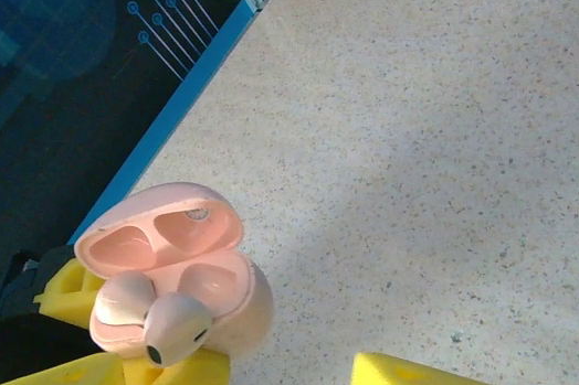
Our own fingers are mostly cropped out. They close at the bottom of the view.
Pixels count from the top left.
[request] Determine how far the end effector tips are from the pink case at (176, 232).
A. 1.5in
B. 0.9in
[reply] A
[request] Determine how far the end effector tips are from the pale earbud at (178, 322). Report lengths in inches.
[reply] 0.7in
